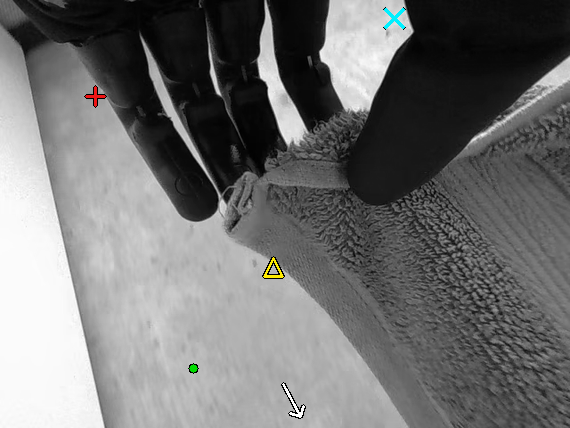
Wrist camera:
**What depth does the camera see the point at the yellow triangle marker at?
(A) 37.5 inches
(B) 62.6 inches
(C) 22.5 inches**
C

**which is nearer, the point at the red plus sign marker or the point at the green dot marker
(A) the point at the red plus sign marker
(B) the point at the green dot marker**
B

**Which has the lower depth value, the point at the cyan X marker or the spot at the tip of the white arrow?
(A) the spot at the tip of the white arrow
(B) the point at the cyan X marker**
A

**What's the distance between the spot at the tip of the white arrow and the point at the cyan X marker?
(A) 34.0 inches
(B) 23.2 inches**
A

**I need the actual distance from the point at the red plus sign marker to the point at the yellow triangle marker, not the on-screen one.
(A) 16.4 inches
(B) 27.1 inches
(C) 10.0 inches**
B

